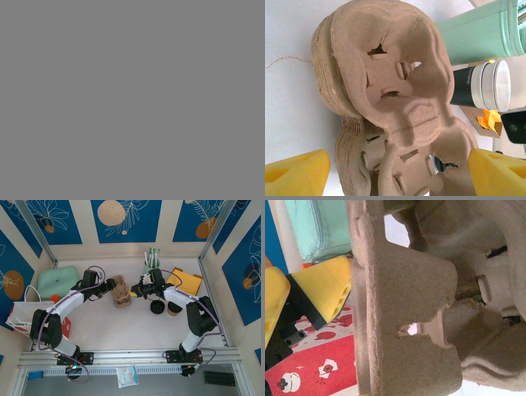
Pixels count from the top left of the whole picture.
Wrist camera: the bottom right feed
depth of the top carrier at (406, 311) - 0.101 m
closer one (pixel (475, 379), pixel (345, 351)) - pixel (475, 379)
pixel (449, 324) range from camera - 0.183 m
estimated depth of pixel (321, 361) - 0.447 m
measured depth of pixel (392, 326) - 0.095 m
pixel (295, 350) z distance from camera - 0.431 m
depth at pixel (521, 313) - 0.117 m
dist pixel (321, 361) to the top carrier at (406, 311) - 0.389 m
